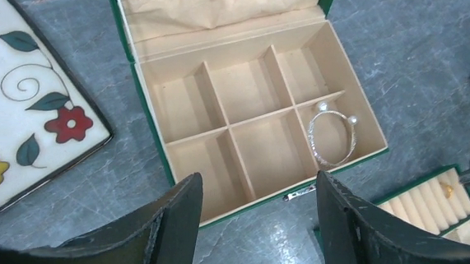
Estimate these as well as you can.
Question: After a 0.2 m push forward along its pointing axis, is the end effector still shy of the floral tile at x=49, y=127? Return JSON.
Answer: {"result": false}

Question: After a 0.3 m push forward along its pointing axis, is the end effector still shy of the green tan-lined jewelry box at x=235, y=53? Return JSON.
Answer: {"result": false}

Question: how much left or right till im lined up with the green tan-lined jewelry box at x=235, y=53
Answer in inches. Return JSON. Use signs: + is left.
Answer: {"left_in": 1.1}

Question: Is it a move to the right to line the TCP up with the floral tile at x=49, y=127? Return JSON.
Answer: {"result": false}

